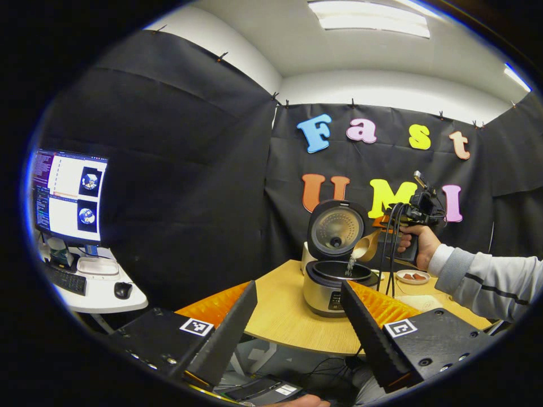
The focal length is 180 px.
(1) Give the depth of pixel (275, 125) relative to the camera.
Solution: 1.298 metres
(2) Give the depth of the rice cooker @ (335, 285) relative to the camera.
Solution: 0.401 metres
(3) Give the depth of the round wooden table @ (284, 322) relative to the camera.
Solution: 0.398 metres
(4) Give the depth of pixel (193, 150) relative to the camera.
Solution: 0.811 metres
(5) Give the depth of pixel (182, 189) relative to the camera.
Solution: 0.805 metres
